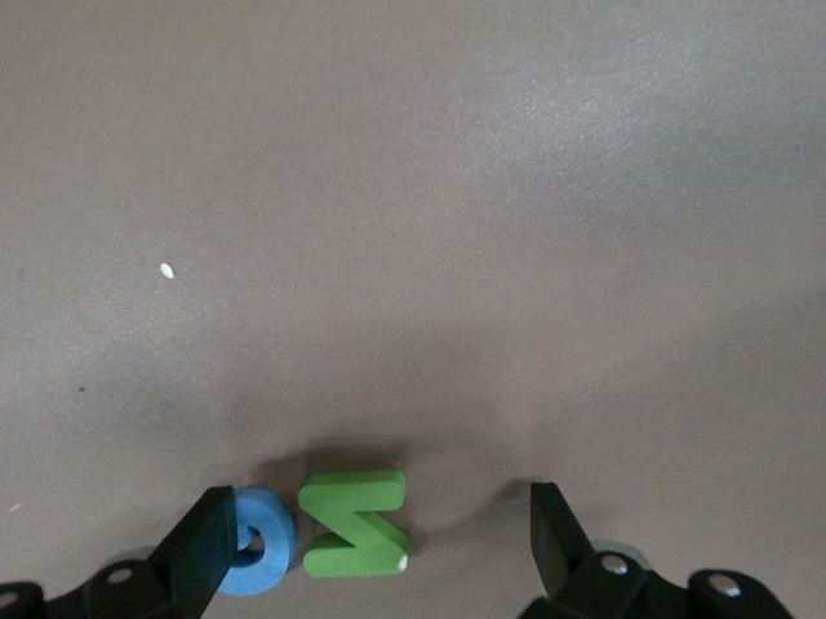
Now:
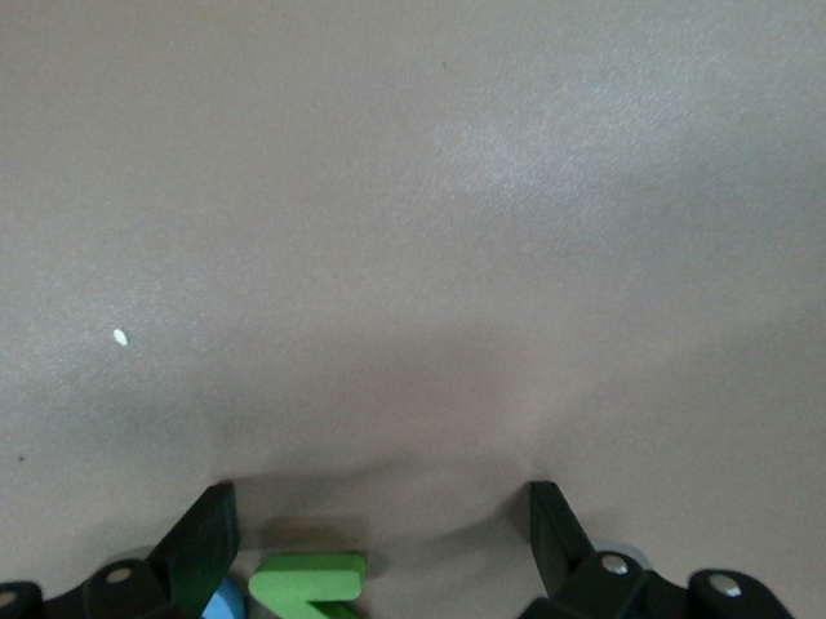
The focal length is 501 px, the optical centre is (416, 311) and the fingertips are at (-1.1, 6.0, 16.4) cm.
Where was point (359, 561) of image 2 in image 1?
[400, 476]
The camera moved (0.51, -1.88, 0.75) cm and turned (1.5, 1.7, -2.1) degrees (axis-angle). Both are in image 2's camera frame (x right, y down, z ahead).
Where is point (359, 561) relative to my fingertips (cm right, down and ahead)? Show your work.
In image 1: (400, 476)
Lens distortion: small
With the camera's turn undone = (400, 476) rotated by (-1.5, -1.7, 2.1) degrees = (379, 490)
Parallax in y = 490 - 561 = -71 px
Pixels from centre = 490 - 311 = 179 px
Depth = (focal length · move down - pixels from centre · move ahead) / parallax = (501 · (-1.88) - 179 · 0.75) / (-71) = (-941.88 - 134.25) / (-71) = -1076.13 / (-71) = 15.2 cm
Right of the camera = (x - centre x) · depth / focal length = (359 - 416) · 15.2 / 501 = -1.7 cm
Down from the camera = (y - centre y) · depth / focal length = (561 - 311) · 15.2 / 501 = 7.6 cm
From the fingertips = (right, down, depth) - fingertips = (-1.7, 7.6, 15.2) - (-1.1, 6.0, 16.4) = (-0.6, 1.6, -1.2) cm
If I closed now, would that point be between the fingertips? maybe
